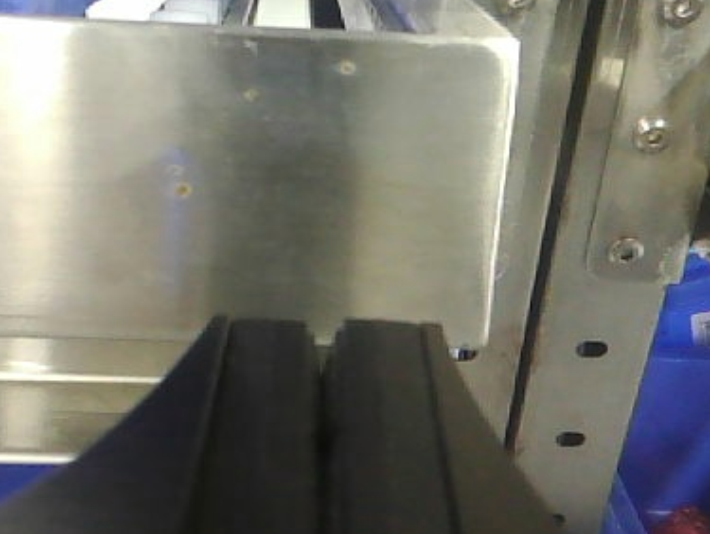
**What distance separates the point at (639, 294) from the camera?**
Around 15.2 in.

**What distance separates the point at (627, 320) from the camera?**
Around 15.4 in.

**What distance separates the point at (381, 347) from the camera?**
Around 4.5 in.

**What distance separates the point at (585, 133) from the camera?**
Around 13.5 in.

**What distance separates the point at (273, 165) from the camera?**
Around 7.6 in.

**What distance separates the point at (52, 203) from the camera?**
Around 7.5 in.

